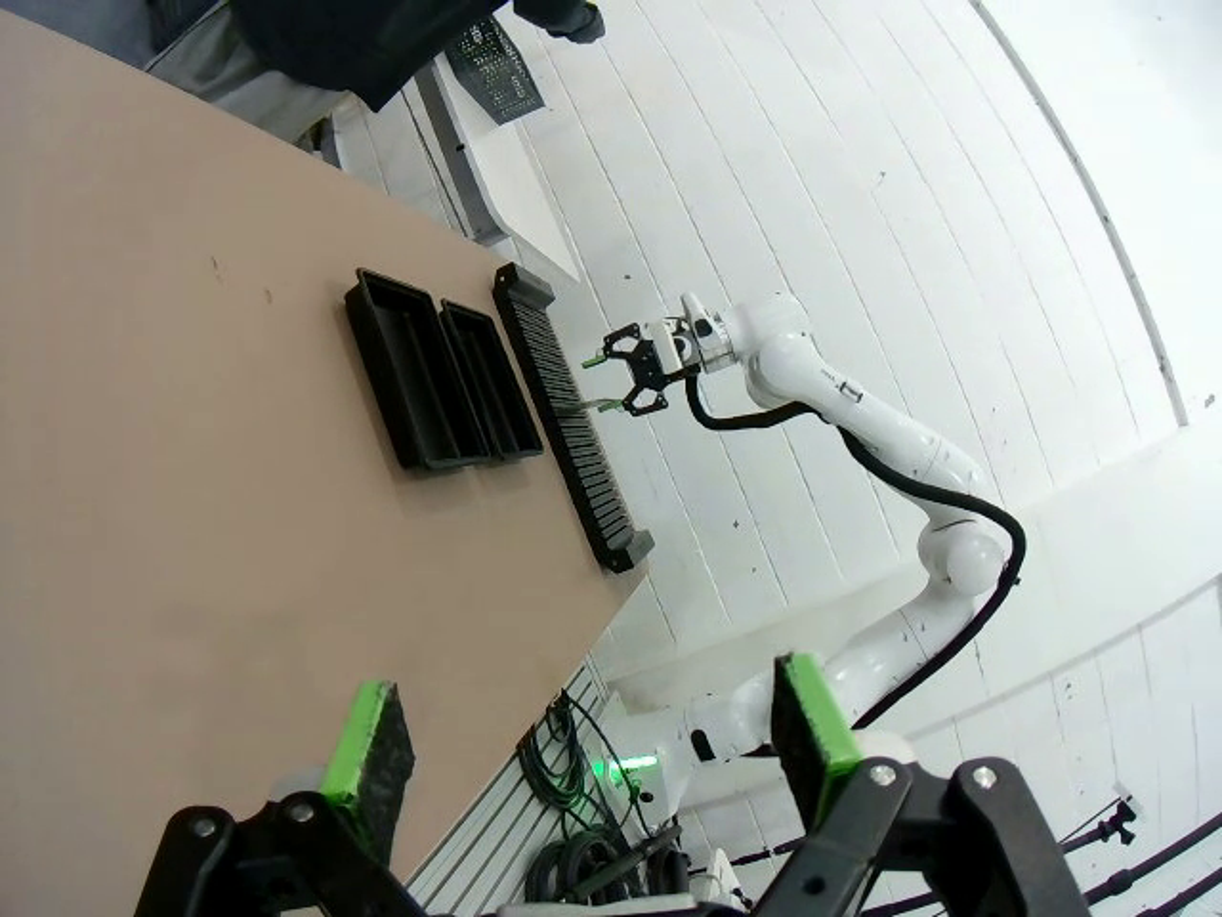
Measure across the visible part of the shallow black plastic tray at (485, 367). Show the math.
Real size ≈ 18.7 cm
Opposite edges: (461, 306), (520, 457)
Size in pixels = √((520 − 461)² + (457 − 306)²) = 162 px
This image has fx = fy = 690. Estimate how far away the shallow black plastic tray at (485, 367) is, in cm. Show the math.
Distance from the camera = focal length × real size ÷ size in pixels = 690 × 18.7 ÷ 162 = 79.6 cm
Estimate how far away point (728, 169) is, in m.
2.08
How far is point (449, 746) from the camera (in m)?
0.47
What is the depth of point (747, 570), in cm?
210.0
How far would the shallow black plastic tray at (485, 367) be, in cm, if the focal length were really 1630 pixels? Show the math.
Distance from the camera = focal length × real size ÷ size in pixels = 1630 × 18.7 ÷ 162 = 188.2 cm
